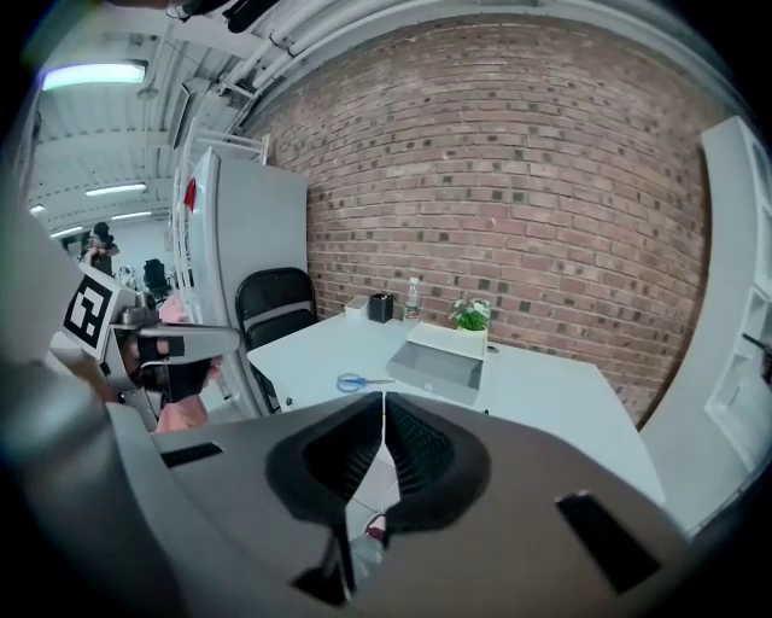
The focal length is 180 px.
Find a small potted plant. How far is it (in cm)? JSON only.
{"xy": [471, 314], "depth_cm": 61.6}
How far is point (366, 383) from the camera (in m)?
0.458
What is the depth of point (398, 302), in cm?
88.0
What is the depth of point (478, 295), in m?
0.696
